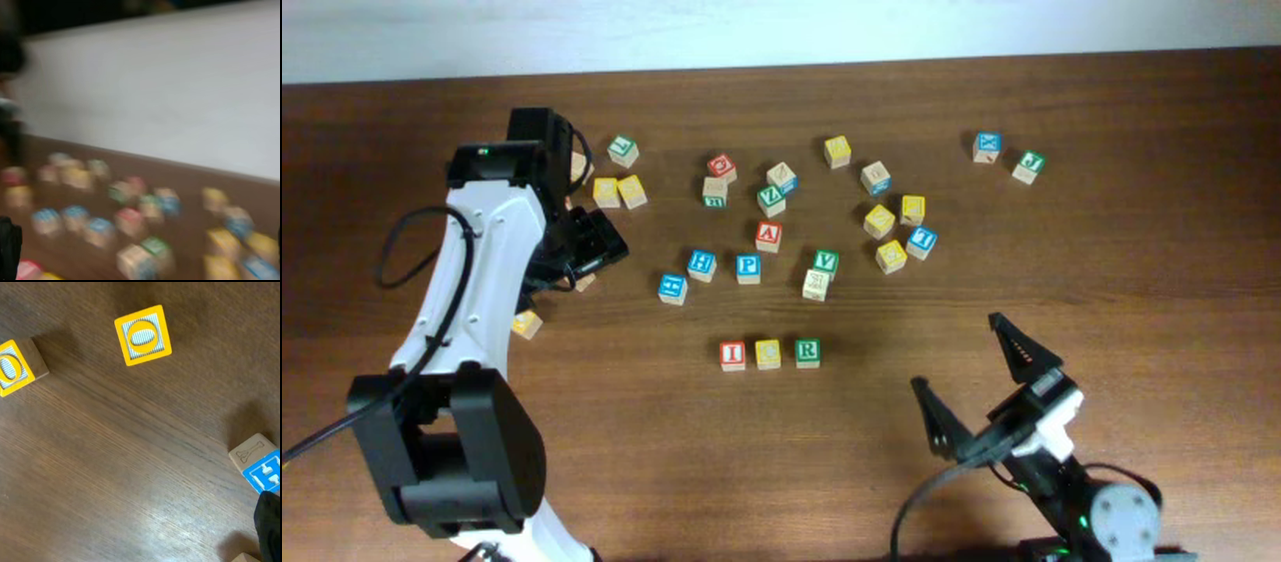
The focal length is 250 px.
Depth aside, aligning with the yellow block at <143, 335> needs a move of 18mm right and 52mm up.
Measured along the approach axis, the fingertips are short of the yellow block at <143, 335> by 94mm.
